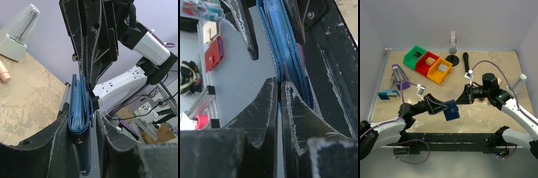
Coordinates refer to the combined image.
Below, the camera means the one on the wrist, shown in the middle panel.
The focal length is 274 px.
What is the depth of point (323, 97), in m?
0.454
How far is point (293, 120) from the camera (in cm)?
8.5
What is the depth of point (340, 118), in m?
0.421
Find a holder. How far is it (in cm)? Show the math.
Location: (284, 35)
Endpoints: (272, 53), (296, 46)
Size in the image = √((296 - 272)² + (53 - 46)²) = 25 px
True size ≈ 1.4 cm
Depth = focal length · true size / size in the image = 274 · 1.4 / 25 = 15.3 cm
